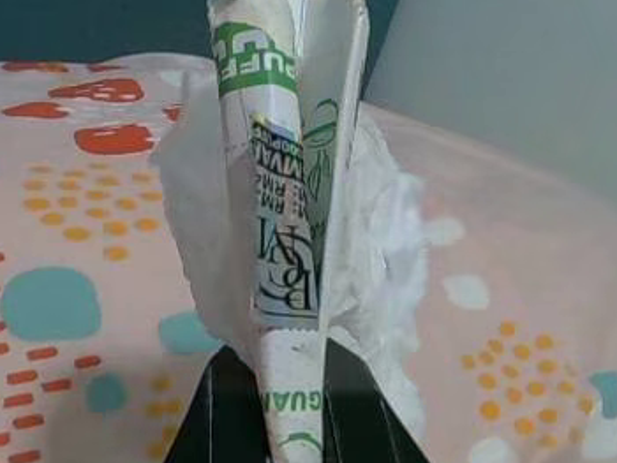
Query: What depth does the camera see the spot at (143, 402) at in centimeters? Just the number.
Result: 21.7
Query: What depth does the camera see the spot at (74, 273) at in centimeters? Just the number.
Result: 23.0
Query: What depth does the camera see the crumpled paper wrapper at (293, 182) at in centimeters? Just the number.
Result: 9.3
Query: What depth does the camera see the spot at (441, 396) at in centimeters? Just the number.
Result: 27.1
